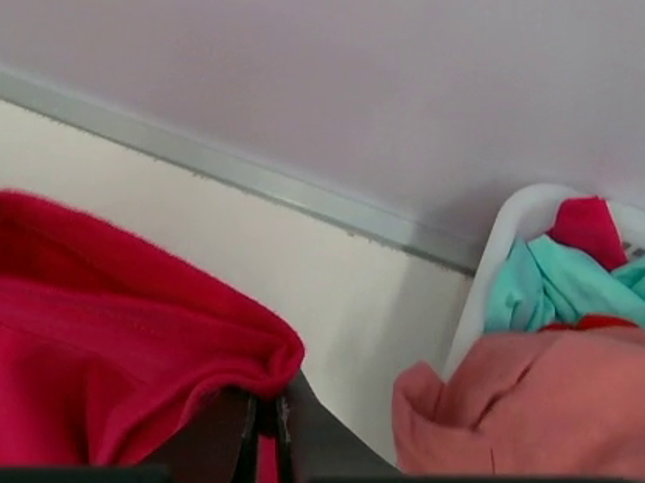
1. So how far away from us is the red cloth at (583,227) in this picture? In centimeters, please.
36.7
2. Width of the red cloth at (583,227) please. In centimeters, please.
3.0
